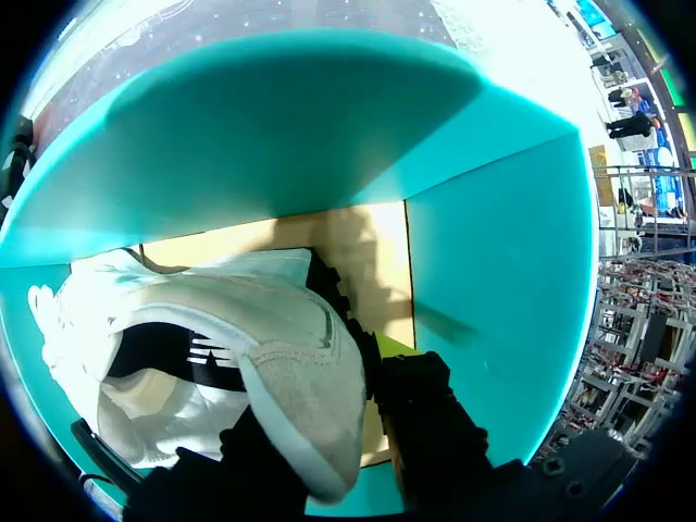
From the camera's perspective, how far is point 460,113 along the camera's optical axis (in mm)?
40

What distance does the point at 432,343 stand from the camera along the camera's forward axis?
0.149 m

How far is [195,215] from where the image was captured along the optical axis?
9.3cm

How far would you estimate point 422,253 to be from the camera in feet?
0.492

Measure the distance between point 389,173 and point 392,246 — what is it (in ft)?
0.275

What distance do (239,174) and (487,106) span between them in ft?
0.222

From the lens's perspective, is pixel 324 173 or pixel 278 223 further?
pixel 278 223

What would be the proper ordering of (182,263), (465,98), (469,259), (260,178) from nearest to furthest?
(465,98) → (260,178) → (469,259) → (182,263)

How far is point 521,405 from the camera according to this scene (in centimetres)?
6.2

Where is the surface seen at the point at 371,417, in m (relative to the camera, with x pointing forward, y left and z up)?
(0.173, -0.017, -0.155)

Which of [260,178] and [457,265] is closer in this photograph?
[260,178]

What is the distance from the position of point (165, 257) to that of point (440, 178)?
189 millimetres

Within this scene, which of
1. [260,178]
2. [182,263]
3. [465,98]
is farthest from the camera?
[182,263]

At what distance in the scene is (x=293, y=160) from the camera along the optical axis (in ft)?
0.196

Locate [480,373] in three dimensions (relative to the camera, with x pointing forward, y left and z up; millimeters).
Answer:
(95, -67, -65)

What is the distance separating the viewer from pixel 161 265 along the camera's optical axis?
0.130 meters

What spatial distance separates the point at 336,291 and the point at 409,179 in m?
0.090

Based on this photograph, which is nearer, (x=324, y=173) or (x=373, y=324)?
(x=324, y=173)

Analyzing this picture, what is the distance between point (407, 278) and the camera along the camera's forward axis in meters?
0.170

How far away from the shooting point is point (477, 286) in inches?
3.86

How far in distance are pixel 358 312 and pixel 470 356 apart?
3.36 inches

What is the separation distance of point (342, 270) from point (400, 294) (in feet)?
0.161

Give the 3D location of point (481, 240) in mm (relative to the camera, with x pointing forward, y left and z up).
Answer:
(93, -58, 4)
